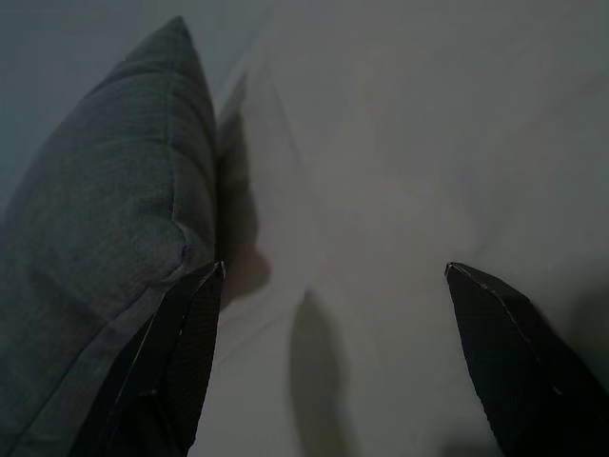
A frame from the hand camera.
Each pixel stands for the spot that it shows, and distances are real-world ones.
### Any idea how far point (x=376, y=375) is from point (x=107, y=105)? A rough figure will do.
The distance of point (x=376, y=375) from point (x=107, y=105) is about 9 inches.

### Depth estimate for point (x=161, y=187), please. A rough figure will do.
The depth of point (x=161, y=187) is 6 inches.

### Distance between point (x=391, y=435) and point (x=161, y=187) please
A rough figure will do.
In the real scene, point (x=391, y=435) and point (x=161, y=187) are separated by 5 inches, point to point.

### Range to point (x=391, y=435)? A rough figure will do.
Point (x=391, y=435) has a depth from the camera of 5 inches.

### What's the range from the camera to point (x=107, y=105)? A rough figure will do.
Point (x=107, y=105) appears at a camera distance of 9 inches.

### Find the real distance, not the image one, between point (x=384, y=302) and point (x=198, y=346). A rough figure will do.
The actual distance between point (x=384, y=302) and point (x=198, y=346) is close to 3 inches.

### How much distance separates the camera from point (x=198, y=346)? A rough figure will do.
The distance between the camera and point (x=198, y=346) comes out to 3 inches.

